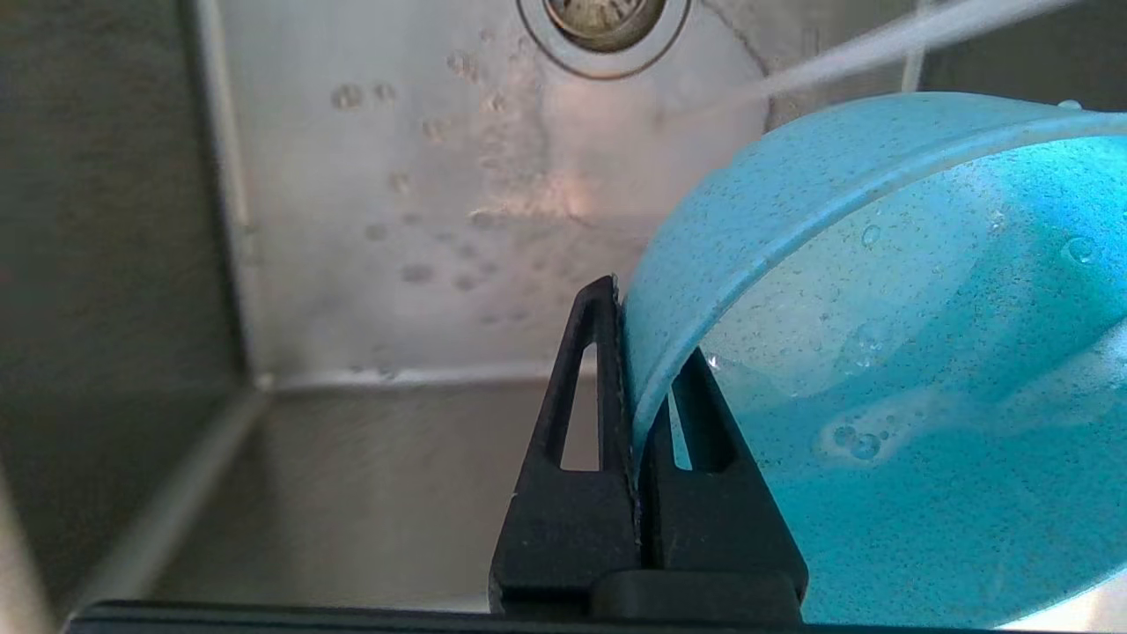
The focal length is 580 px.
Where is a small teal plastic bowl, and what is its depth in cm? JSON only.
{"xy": [882, 269], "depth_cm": 15.7}
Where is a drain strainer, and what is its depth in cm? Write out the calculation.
Position in the image: (604, 38)
Edge pixels: (535, 39), (673, 39)
Apparent span = 673 − 535 = 138 px
True span ≈ 9.4 cm
Depth = focal length × true span ÷ apparent span = 580 × 9.4 ÷ 138 = 39.5 cm
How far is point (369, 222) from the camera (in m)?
0.382
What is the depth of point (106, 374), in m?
0.245
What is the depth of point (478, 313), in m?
0.407
